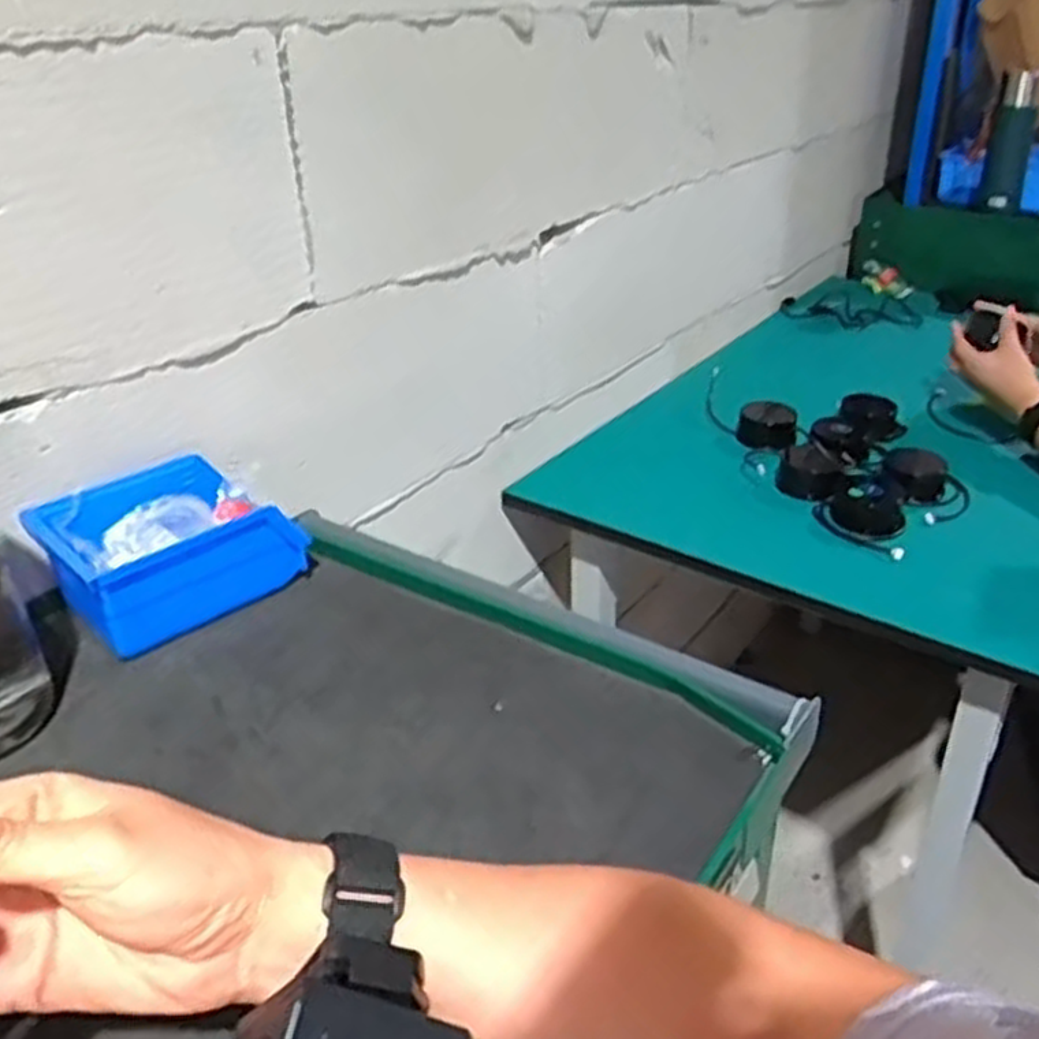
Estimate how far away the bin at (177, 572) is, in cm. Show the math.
Edge pixels: (70, 606), (280, 509)
Real span ~ 15.2 cm
Span in pixels = sqrt((280 - 70)**2 + (606 - 509)**2) = 231 px
Focal length ~ 960 px
Distance = focal length * real span / span in pixels = 960 * 15.2 / 231 = 63.2 cm
